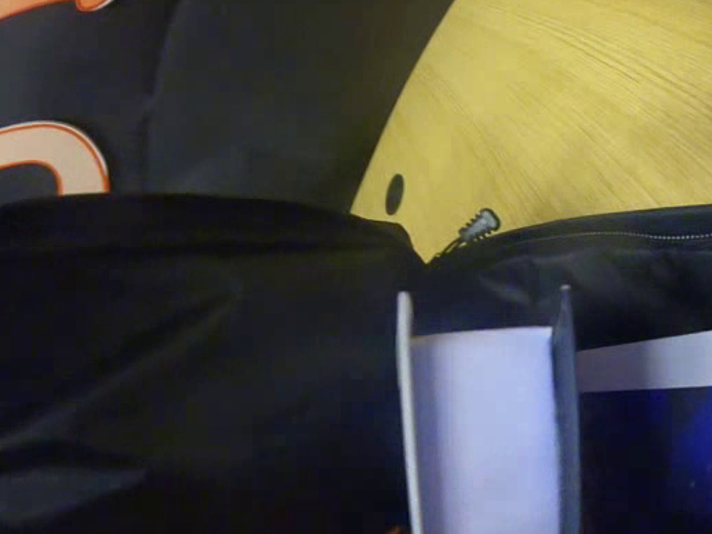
Measure the straight-line distance from pixel (331, 195) to pixel (505, 229). (Unit: cm) Tell me briefly.
Answer: About 38.8 centimetres.
How far does pixel (592, 98) lie from the point of view of this shot in cm? Answer in a sentence.
Answer: It's 21.5 centimetres away.
Tell me: pixel (331, 195) or pixel (149, 146), which is nearer the camera? Tell me briefly.
Answer: Should be pixel (149, 146).
nearer the camera? pixel (326, 137) or pixel (505, 229)
Answer in a sentence.
Answer: That would be pixel (505, 229).
Compute the depth of pixel (127, 111) in camera coordinates. (Unit: cm) Tell me briefly.
Answer: 44.2 centimetres.
